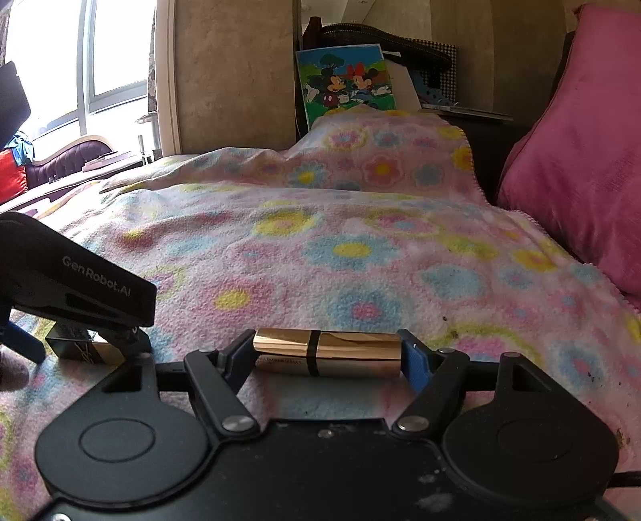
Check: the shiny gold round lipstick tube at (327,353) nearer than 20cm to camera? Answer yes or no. Yes
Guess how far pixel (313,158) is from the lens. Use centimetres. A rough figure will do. 50cm
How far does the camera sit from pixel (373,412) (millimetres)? 121mm
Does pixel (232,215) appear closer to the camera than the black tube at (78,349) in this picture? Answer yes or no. No
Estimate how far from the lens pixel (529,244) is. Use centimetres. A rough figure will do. 27cm
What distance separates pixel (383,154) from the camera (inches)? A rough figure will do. 19in
